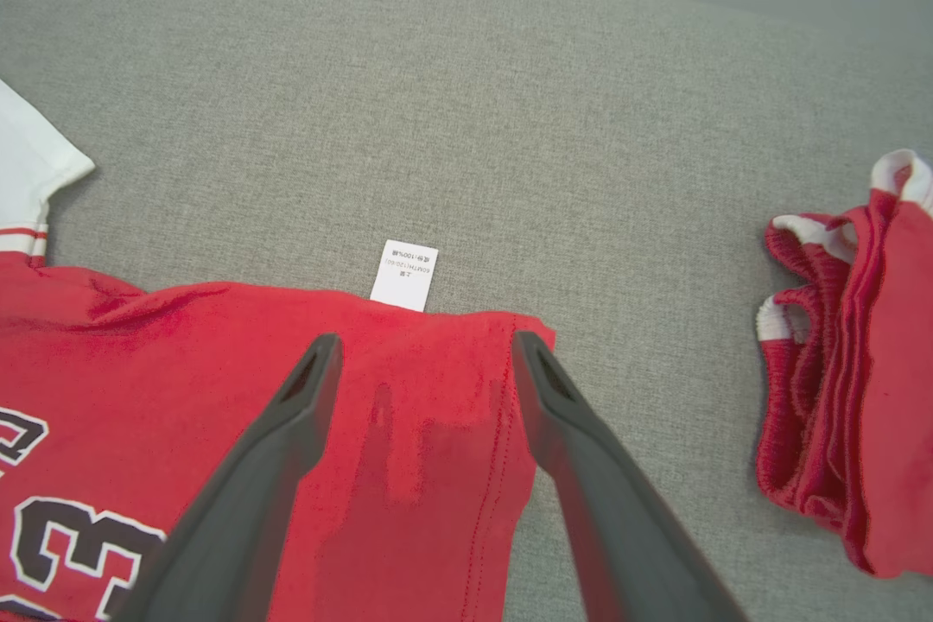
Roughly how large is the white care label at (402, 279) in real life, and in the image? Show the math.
True size ~ 3.1 cm
Edge pixels: (396, 305), (411, 243)
Size in the image = sqrt((411 - 396)**2 + (305 - 243)**2) = 64 px
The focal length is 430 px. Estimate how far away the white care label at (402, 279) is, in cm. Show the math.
Distance = focal length * true size / size in the image = 430 * 3.1 / 64 = 20.8 cm
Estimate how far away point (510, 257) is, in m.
0.21
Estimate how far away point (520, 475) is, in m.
0.17
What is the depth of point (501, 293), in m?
0.20
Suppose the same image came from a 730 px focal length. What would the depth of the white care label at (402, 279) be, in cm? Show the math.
Distance = focal length * true size / size in the image = 730 * 3.1 / 64 = 35.4 cm
